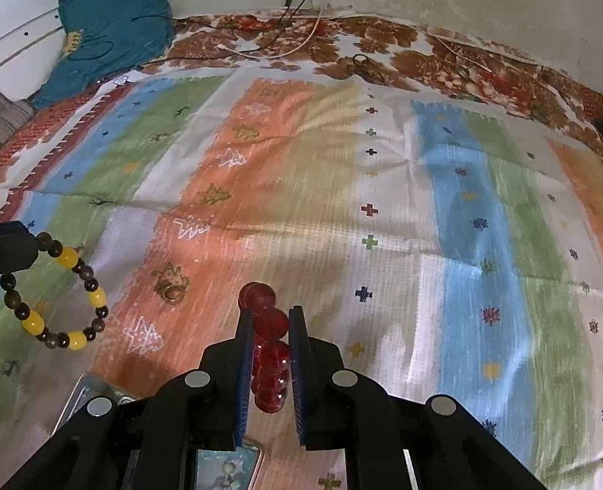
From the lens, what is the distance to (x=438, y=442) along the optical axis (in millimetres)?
57

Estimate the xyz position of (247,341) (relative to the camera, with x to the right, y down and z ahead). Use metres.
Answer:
(-0.017, 0.030, 0.096)

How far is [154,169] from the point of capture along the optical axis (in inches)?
15.83

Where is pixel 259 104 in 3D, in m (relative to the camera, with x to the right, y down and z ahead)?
(-0.069, -0.241, 0.507)

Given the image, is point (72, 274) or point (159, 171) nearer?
point (72, 274)

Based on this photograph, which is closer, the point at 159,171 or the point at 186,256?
the point at 186,256

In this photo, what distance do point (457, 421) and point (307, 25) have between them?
94.1 cm

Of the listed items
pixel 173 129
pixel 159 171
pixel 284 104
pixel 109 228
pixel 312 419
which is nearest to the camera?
pixel 312 419

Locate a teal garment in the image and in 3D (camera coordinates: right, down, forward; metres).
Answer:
[111, 29], at (-0.542, -0.639, 0.650)

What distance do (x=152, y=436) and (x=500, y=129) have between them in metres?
0.688

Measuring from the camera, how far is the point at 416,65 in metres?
0.642

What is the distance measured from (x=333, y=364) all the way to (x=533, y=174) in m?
0.547

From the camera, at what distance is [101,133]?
47.3cm

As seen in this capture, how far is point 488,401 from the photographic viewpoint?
23.0 cm

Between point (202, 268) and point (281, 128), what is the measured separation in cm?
26.2

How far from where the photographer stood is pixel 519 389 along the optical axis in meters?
0.233

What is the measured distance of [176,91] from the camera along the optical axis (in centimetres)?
55.4

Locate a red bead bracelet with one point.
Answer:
(272,355)

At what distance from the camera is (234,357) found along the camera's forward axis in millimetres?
87
